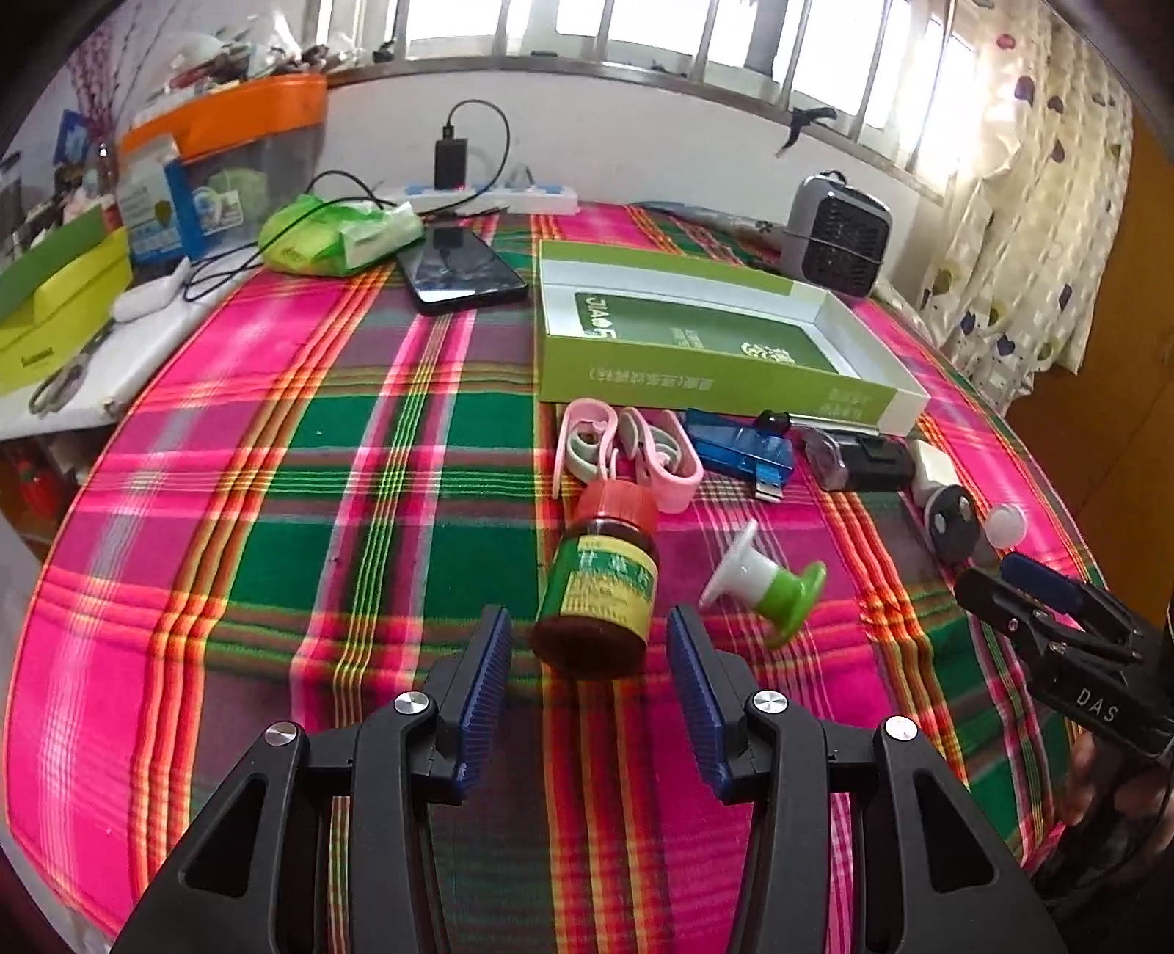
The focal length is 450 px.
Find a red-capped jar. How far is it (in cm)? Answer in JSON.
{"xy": [593, 624], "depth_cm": 10.7}
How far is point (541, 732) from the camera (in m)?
0.11
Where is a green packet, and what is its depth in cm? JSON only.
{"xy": [340, 240], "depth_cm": 25.5}
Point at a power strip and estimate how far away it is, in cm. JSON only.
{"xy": [536, 200], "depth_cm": 43.8}
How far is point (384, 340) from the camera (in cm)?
23.1
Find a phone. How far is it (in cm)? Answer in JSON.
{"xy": [450, 269], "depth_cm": 28.3}
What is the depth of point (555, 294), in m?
0.29
